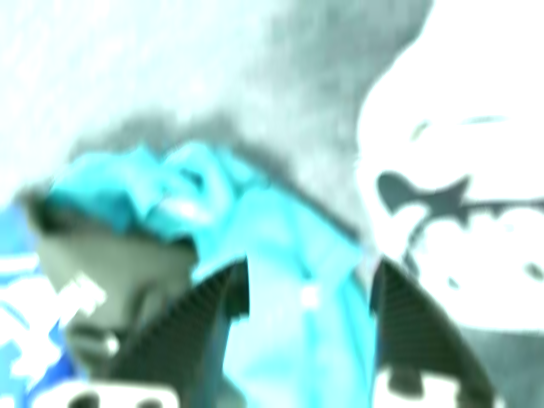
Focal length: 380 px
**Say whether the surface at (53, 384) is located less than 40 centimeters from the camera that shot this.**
yes

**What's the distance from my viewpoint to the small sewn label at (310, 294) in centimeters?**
around 23 centimeters

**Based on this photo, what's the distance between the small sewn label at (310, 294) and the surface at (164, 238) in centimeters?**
around 10 centimeters

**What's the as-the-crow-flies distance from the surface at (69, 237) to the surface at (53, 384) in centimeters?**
around 11 centimeters

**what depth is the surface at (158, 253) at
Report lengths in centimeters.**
around 23 centimeters

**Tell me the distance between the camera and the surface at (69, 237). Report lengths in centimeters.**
around 22 centimeters

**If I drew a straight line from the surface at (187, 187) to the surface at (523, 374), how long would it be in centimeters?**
around 24 centimeters

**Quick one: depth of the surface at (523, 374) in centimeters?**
around 24 centimeters

